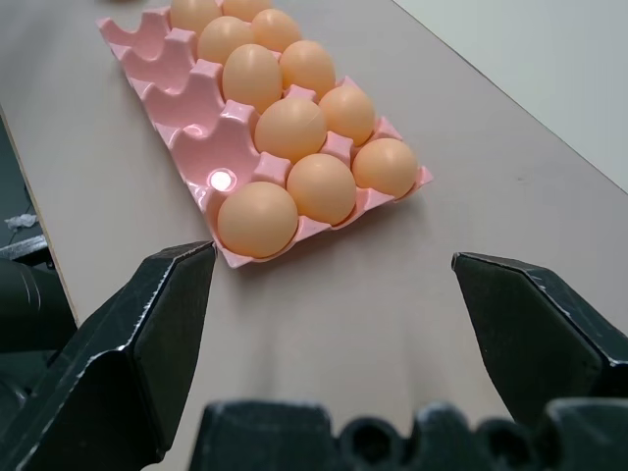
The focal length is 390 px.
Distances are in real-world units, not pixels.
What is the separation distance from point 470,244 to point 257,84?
16.6 cm

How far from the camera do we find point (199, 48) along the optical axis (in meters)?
0.27

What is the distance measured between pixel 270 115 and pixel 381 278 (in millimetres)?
116

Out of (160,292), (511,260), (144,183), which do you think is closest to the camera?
(160,292)

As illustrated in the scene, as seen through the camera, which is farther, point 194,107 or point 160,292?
point 194,107

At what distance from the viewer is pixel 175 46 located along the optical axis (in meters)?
0.28

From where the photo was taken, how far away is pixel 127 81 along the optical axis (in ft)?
0.97

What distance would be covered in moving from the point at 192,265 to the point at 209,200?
5.05 inches

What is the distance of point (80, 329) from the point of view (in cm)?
6.0

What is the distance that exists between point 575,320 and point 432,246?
171 millimetres

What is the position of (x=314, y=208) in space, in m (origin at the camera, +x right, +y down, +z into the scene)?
(0.003, -0.014, 0.207)

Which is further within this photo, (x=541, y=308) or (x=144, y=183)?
(x=144, y=183)

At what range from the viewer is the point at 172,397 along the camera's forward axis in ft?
0.23

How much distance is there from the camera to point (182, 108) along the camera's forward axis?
0.25 meters

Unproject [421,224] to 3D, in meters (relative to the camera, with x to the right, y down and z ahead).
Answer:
(0.070, -0.007, 0.241)

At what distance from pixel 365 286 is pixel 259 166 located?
90 millimetres

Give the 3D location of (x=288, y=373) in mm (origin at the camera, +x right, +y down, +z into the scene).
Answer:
(-9, 66, 184)

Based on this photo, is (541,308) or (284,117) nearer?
(541,308)

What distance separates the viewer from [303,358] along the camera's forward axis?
18.8 centimetres

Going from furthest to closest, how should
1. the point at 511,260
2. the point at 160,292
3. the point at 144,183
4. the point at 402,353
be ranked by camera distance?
the point at 144,183, the point at 402,353, the point at 511,260, the point at 160,292

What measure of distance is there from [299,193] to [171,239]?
0.259ft

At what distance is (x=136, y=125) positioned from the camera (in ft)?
0.89

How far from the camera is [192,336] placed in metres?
0.08
